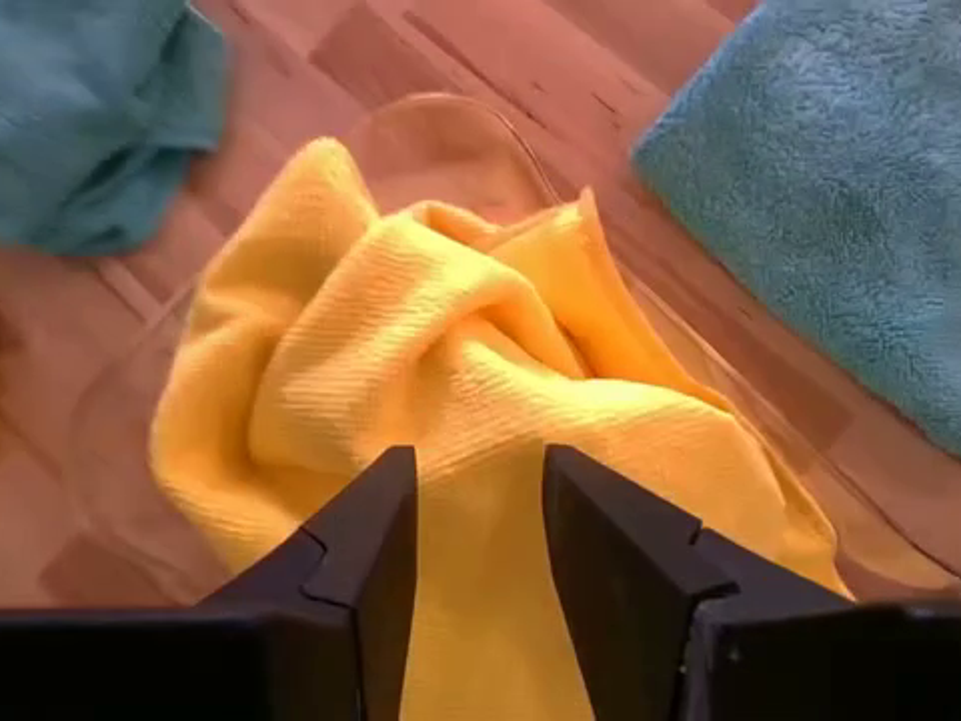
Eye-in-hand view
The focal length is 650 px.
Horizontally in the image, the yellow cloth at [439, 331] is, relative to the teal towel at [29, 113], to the right.
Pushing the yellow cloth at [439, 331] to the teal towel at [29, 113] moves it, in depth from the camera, farther
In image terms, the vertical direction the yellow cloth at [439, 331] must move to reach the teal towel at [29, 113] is up.
